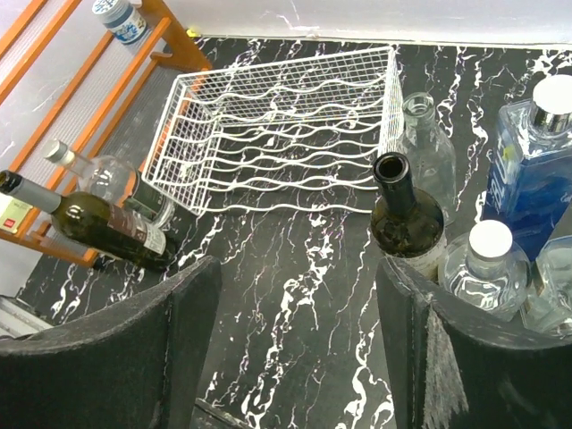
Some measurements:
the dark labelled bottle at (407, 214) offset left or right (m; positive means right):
0.090
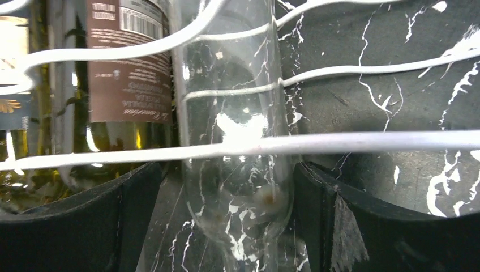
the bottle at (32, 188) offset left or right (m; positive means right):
-0.151
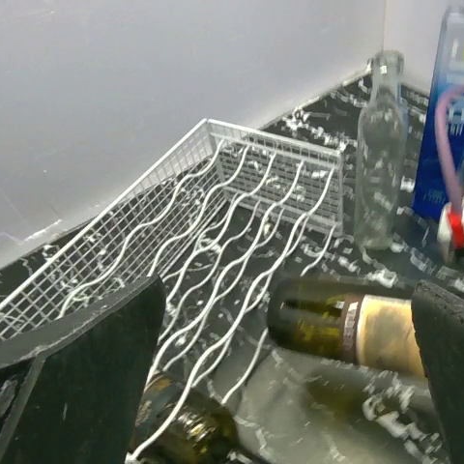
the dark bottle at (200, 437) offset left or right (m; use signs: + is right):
-0.077
